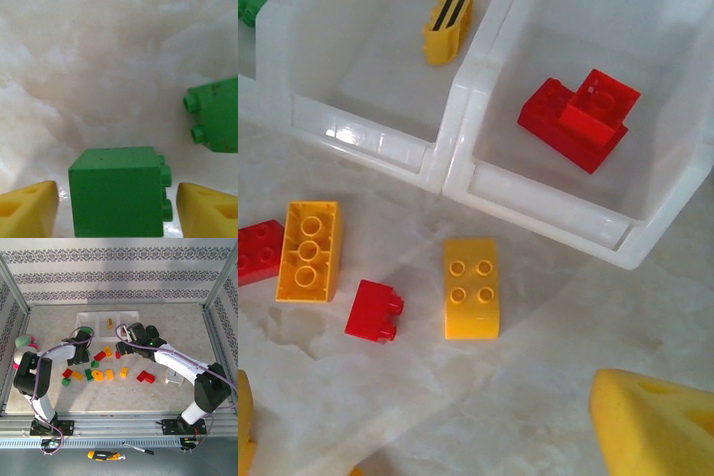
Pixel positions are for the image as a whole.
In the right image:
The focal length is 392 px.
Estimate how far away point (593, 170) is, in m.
0.26
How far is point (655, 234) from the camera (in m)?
0.21
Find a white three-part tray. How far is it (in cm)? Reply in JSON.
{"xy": [443, 169], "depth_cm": 22.9}
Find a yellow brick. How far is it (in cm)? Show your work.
Position in the image: (471, 287)
Edges: (471, 238), (472, 339)
Size in the image = √((472 − 471)² + (339 − 238)²) = 101 px
Actual size ≈ 6.1 cm
Distance from the camera = focal length × actual size ÷ size in the image = 392 × 6.1 ÷ 101 = 23.7 cm
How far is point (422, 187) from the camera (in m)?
0.24
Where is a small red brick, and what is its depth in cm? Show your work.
Position in the image: (373, 310)
Edges: (368, 339), (384, 285)
Size in the image = √((384 − 368)² + (339 − 285)²) = 56 px
Actual size ≈ 3.1 cm
Distance from the camera = focal length × actual size ÷ size in the image = 392 × 3.1 ÷ 56 = 21.7 cm
